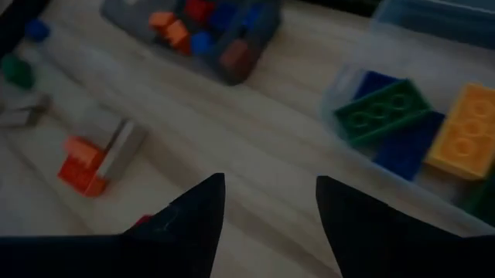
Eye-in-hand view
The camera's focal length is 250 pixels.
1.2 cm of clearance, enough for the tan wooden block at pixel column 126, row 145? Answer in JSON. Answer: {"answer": false}
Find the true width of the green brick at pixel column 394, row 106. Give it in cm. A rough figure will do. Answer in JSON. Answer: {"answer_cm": 3}
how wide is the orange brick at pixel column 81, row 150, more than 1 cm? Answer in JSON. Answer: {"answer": true}
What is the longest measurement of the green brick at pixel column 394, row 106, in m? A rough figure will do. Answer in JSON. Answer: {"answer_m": 0.06}
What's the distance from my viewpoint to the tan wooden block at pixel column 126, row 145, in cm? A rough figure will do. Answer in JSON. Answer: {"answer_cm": 31}
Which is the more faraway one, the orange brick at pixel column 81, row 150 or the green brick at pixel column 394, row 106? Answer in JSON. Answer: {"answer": "orange brick"}
